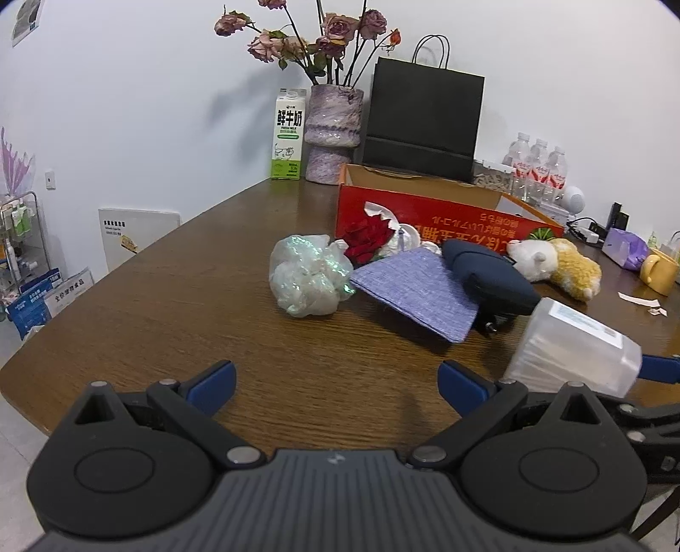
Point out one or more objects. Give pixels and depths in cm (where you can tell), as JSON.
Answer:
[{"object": "milk carton", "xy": [288, 135], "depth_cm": 71.2}, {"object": "yellow mug", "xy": [658, 269]}, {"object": "black paper bag", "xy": [426, 119], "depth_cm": 64.1}, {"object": "purple cloth", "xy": [418, 293], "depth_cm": 24.5}, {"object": "crumpled iridescent bag", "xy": [308, 276], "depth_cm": 22.6}, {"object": "navy pouch", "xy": [488, 276], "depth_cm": 23.2}]

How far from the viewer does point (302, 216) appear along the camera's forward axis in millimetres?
485

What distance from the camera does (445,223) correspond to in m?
0.383

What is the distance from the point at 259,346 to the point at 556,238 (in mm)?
401

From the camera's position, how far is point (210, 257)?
0.332 metres

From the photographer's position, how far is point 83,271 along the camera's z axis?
111.5 cm

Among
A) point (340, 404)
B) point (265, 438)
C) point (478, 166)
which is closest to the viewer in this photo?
point (265, 438)

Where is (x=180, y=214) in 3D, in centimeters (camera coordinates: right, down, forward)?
(-52.9, -23.5, 96.0)

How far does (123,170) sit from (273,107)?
616mm

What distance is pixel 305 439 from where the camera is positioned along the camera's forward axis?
15.3cm

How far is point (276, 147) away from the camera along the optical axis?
72.2 centimetres

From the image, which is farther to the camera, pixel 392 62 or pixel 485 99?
pixel 485 99

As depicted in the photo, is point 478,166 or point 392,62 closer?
point 392,62

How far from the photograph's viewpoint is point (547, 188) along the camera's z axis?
2.304ft

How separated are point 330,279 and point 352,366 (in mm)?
65

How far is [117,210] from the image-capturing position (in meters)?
0.974

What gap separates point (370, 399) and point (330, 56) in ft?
2.210

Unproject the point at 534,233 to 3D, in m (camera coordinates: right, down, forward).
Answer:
(0.275, -0.071, 0.380)
